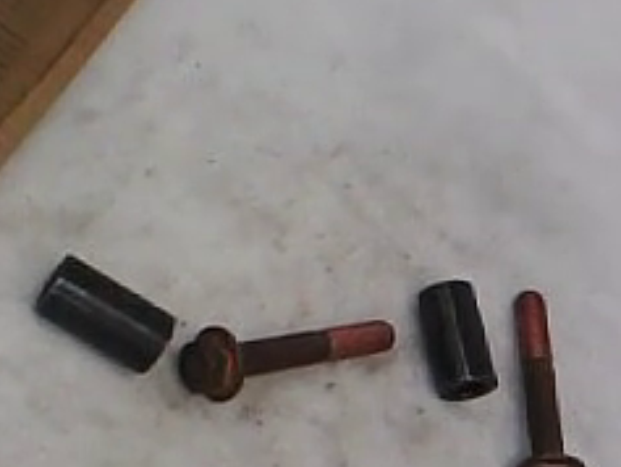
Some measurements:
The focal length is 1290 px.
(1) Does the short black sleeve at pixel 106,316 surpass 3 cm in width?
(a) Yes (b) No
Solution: (b) No
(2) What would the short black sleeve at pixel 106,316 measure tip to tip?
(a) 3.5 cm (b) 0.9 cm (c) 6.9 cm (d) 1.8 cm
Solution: (a) 3.5 cm
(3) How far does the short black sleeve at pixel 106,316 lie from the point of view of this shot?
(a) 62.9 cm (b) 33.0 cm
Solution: (b) 33.0 cm
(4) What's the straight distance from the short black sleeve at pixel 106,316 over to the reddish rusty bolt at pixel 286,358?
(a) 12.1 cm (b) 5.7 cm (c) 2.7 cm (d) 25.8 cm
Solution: (b) 5.7 cm
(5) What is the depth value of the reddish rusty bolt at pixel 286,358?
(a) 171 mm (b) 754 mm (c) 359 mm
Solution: (c) 359 mm
